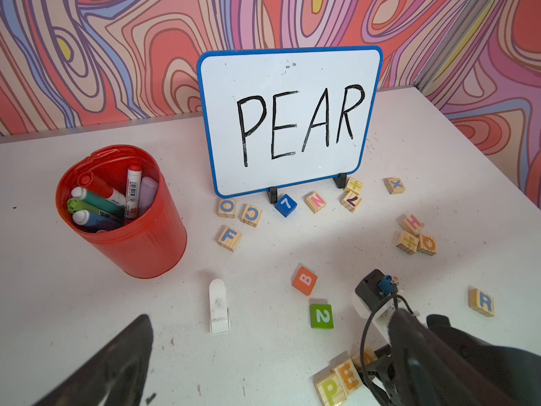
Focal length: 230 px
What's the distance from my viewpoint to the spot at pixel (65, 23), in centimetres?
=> around 35 centimetres
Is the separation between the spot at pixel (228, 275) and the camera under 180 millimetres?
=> no
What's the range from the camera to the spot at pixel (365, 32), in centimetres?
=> around 57 centimetres
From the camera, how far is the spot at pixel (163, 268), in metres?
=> around 0.33 metres
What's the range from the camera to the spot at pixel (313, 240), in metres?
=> around 0.41 metres
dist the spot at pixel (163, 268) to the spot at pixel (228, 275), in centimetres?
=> around 10 centimetres
